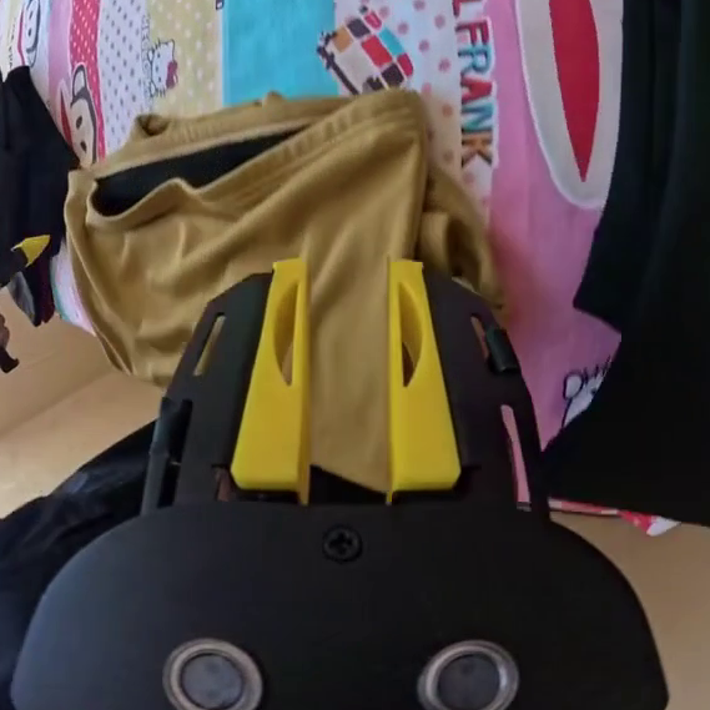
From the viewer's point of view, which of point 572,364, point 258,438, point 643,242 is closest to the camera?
point 258,438

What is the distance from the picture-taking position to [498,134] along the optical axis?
166 millimetres

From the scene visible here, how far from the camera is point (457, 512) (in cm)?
5.6

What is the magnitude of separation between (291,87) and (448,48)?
11.7cm

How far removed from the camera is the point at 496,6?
12.4cm

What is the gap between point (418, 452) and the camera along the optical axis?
70mm

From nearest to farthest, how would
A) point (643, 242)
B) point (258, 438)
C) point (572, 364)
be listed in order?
point (258, 438) < point (643, 242) < point (572, 364)

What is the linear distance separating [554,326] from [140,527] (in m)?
0.23

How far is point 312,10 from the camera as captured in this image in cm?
16.2

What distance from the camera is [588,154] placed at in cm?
14.9

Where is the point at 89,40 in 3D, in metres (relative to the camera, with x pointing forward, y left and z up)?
(0.234, 0.341, 0.370)

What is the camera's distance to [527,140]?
0.16m

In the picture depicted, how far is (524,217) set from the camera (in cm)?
18.2

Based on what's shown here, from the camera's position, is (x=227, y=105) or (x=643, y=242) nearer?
(x=643, y=242)

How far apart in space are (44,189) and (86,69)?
0.624 feet

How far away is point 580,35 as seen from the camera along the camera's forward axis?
11.4 cm

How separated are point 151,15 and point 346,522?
425 mm

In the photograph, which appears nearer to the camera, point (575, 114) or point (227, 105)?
point (575, 114)

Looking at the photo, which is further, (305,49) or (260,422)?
(305,49)

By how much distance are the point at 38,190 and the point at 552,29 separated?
629mm

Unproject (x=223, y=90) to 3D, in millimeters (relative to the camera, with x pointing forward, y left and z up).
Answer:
(216, 109, 210)

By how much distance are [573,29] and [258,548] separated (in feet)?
0.84

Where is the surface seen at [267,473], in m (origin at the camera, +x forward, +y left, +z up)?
(0.066, 0.017, -0.023)
